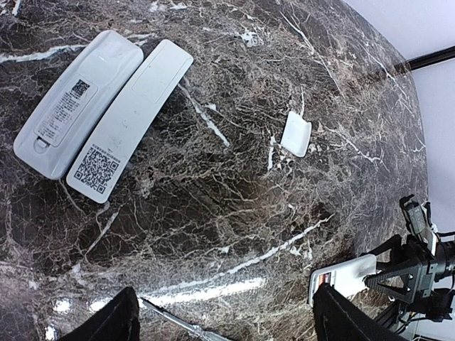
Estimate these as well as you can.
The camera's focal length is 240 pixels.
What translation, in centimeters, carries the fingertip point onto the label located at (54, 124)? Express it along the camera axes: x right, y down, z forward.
(-12.3, -8.8, 5.3)

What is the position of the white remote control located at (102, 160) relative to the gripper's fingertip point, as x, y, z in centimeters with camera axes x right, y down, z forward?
(-8.9, -6.2, 7.0)

